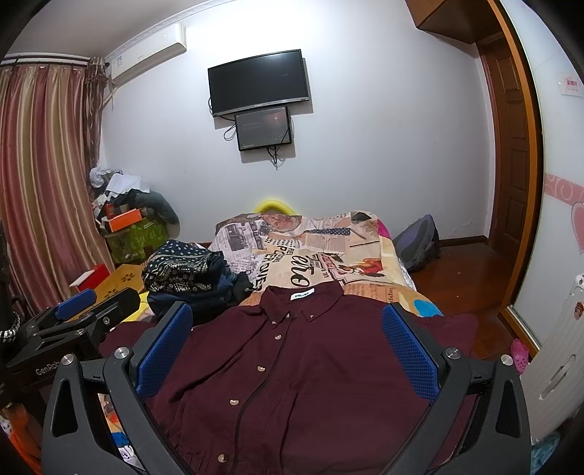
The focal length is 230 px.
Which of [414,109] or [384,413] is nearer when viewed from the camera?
[384,413]

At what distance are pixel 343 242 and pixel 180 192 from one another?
1451mm

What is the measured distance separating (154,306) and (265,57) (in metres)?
1.66

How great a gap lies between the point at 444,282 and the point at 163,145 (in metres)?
2.42

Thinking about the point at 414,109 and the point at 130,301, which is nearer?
the point at 130,301

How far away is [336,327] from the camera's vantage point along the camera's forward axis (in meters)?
0.37

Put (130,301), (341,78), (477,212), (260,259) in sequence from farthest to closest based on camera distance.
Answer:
(477,212)
(341,78)
(260,259)
(130,301)

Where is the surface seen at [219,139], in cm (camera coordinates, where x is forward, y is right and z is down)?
(154.0, -50.3, -78.2)

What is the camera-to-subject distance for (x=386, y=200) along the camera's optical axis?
162.4cm

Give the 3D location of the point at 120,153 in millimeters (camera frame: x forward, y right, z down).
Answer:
(1585, -1560, -840)

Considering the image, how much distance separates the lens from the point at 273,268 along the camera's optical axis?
671 millimetres

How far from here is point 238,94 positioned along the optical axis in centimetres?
133.5

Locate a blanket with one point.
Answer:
[314, 256]

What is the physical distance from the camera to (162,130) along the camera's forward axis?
4.967 ft

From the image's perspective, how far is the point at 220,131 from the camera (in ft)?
4.97

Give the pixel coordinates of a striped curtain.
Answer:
[40,183]

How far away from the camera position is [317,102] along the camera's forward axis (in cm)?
138.1

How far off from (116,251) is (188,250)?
1.36m

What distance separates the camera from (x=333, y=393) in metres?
0.24
